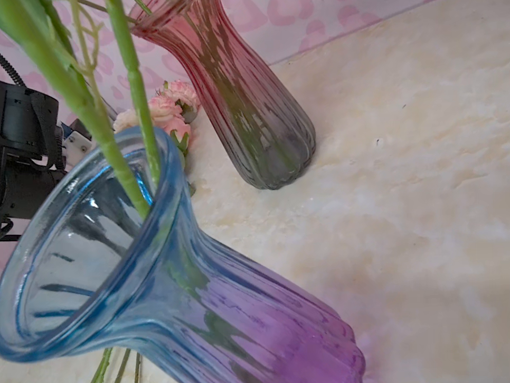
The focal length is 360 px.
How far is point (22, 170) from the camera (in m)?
0.36
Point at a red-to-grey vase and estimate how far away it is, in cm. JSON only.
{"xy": [244, 102], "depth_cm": 35.7}
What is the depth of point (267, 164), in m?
0.40
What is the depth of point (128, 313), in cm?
11.7
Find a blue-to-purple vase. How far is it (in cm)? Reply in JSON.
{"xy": [244, 350], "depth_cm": 17.7}
